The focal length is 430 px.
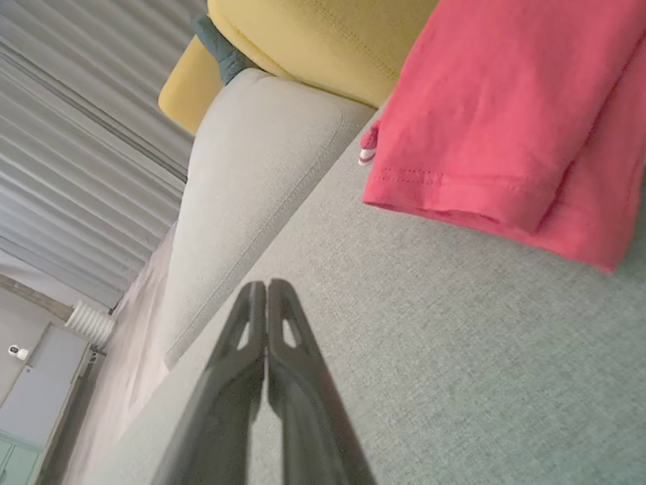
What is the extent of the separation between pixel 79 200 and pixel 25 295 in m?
0.955

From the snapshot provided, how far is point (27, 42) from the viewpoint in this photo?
10.047 feet

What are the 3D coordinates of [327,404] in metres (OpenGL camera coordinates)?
(0.001, -0.026, -0.069)

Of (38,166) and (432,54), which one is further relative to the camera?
(38,166)

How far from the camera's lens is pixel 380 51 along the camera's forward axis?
541 mm

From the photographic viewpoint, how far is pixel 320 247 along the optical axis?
33.6cm

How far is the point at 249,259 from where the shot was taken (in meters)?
0.650

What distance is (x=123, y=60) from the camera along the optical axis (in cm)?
328.0

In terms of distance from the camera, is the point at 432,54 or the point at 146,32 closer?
the point at 432,54

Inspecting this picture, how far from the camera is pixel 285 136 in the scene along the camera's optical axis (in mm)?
733

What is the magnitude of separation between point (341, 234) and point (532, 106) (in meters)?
0.170

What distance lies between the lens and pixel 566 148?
0.161 meters

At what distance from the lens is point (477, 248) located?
21.4cm

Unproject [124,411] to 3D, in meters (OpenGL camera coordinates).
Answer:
(-0.931, -0.801, -1.876)

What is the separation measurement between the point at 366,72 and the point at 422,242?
0.403m

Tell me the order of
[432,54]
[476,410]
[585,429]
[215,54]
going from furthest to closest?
[215,54]
[432,54]
[476,410]
[585,429]

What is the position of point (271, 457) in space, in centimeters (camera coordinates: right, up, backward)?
(-2.9, -12.2, -23.5)

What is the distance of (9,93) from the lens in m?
3.151

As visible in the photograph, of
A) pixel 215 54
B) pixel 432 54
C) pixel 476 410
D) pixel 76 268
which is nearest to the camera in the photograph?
pixel 476 410

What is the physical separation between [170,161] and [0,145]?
4.681 feet

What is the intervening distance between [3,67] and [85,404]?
2691mm

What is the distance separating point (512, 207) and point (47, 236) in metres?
4.353

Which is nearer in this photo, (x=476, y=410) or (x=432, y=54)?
(x=476, y=410)
